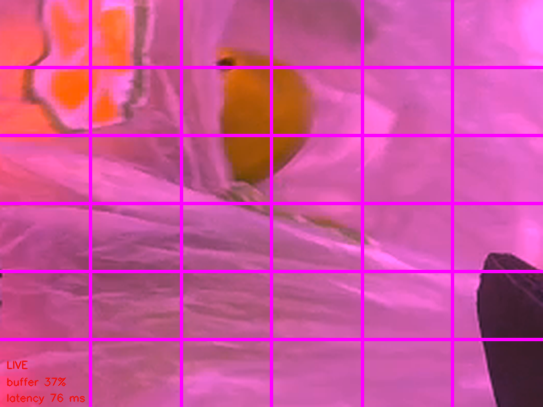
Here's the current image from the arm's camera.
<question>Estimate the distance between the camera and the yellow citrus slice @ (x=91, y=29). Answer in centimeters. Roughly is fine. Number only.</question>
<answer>20</answer>
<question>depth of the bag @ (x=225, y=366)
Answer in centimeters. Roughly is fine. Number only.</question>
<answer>19</answer>
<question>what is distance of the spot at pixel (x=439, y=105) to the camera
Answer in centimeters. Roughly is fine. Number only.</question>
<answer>23</answer>
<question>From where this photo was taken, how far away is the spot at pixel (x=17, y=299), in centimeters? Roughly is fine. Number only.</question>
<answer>20</answer>
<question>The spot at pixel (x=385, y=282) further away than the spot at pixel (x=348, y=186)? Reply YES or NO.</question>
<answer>NO</answer>
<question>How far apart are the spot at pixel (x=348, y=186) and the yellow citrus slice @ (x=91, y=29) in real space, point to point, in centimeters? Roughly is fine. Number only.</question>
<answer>9</answer>
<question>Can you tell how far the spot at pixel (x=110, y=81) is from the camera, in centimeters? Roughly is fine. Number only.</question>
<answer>20</answer>
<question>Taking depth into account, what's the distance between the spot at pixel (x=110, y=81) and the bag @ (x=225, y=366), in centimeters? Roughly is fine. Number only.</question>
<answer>8</answer>
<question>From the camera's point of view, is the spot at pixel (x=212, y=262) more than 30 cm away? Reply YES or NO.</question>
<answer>NO</answer>
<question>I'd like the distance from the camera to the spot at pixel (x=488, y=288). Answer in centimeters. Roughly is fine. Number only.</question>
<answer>15</answer>
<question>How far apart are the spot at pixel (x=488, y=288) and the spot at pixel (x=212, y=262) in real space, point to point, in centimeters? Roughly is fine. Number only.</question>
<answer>6</answer>
